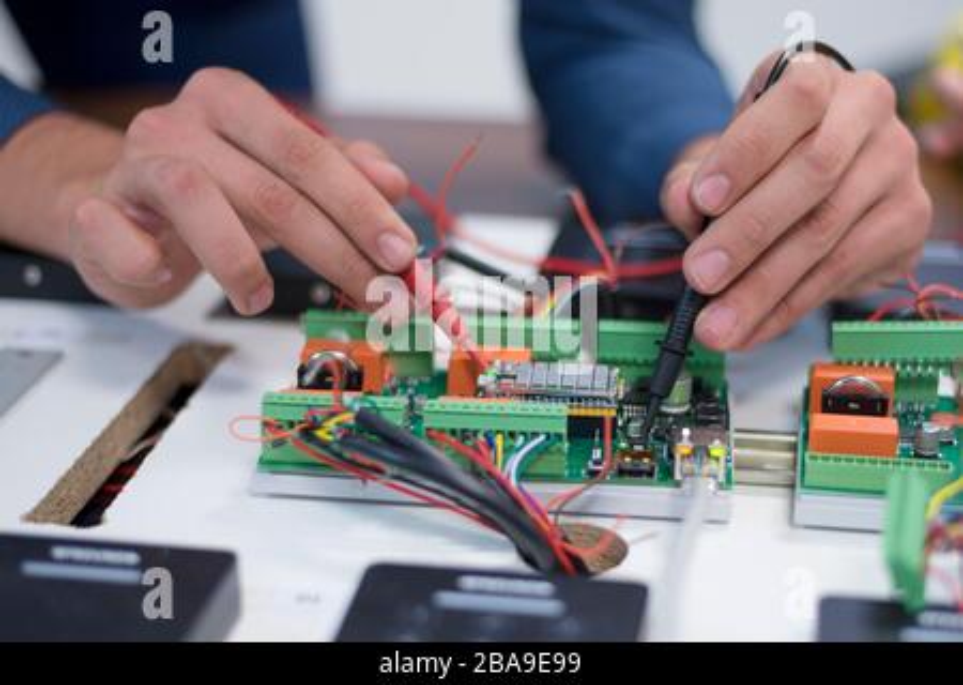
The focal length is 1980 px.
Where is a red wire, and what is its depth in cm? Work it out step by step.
Position in the image: (484, 245)
Opposite edges: (279, 99), (677, 270)
Size in pixels = sqrt((677 - 279)^2 + (270 - 99)^2) = 433 px
Actual size ≈ 20.0 cm
Depth = focal length * actual size / size in pixels = 1980 * 20.0 / 433 = 91.5 cm
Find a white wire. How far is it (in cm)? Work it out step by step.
Position in the image: (679, 561)
Opposite edges: (658, 641), (702, 476)
Size in pixels = sqrt((702 - 658)^2 + (641 - 476)^2) = 171 px
Actual size ≈ 5.5 cm
Depth = focal length * actual size / size in pixels = 1980 * 5.5 / 171 = 63.7 cm
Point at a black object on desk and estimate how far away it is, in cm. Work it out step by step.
Position in the image: (491, 609)
Opposite edges: (352, 604), (645, 609)
Size in pixels = sqrt((645 - 352)^2 + (609 - 604)^2) = 293 px
Actual size ≈ 9.1 cm
Depth = focal length * actual size / size in pixels = 1980 * 9.1 / 293 = 61.5 cm
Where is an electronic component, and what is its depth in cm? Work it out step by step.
Position in the image: (514, 416)
Opposite edges: (266, 407), (728, 420)
Size in pixels = sqrt((728 - 266)^2 + (420 - 407)^2) = 462 px
Actual size ≈ 16.3 cm
Depth = focal length * actual size / size in pixels = 1980 * 16.3 / 462 = 69.9 cm
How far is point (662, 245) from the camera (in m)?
0.823
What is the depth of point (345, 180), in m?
0.727
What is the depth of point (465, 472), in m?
0.667
